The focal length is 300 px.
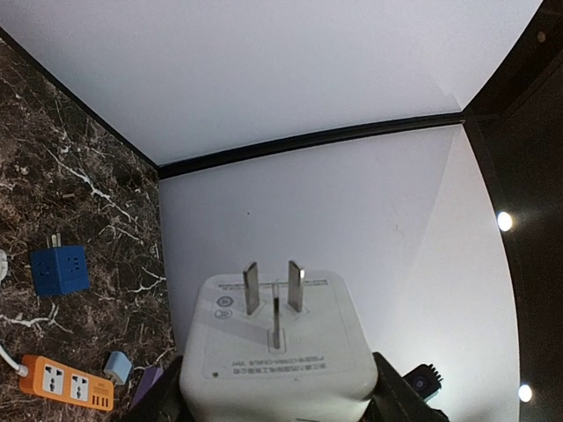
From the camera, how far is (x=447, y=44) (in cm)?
50.2

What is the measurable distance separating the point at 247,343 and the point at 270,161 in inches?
31.03

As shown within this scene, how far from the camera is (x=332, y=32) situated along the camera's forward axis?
0.467 m

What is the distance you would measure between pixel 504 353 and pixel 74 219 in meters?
1.088

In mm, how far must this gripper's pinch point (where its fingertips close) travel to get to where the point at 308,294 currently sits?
29

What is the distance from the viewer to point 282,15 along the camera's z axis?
1.363 feet

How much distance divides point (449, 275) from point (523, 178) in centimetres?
218.0

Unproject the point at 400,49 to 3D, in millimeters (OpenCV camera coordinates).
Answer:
(259, -333, 520)

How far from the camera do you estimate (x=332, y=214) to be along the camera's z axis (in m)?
0.792

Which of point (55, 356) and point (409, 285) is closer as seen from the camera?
point (55, 356)

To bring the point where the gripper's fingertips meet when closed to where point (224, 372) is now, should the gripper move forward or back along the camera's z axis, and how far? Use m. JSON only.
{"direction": "back", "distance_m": 0.019}

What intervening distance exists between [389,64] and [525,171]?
7.819 ft

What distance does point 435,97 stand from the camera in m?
0.714

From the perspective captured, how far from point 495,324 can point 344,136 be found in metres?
0.707

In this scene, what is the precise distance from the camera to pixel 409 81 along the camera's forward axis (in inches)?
24.89

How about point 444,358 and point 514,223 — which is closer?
point 444,358

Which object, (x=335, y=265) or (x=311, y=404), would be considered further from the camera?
(x=335, y=265)

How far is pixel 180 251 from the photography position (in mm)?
803

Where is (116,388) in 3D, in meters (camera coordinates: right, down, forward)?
(-0.268, 0.299, 0.405)

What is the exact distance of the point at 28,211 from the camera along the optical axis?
31.6 cm

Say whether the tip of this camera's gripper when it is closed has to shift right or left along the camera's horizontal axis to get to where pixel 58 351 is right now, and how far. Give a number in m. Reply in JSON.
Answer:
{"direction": "left", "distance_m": 0.298}

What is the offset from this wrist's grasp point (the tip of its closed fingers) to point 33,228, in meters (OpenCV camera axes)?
(-0.331, -0.032, 0.230)

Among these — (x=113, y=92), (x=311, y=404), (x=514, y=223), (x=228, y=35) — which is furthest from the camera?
(x=514, y=223)

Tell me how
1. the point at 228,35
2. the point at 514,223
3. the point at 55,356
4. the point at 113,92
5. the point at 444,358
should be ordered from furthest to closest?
the point at 514,223 → the point at 444,358 → the point at 113,92 → the point at 228,35 → the point at 55,356

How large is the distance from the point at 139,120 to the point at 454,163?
2.827 ft

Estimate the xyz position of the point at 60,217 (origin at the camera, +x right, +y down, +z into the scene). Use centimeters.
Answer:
(-32.7, 0.8, 38.3)

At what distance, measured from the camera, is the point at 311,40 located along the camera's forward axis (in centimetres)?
48.2
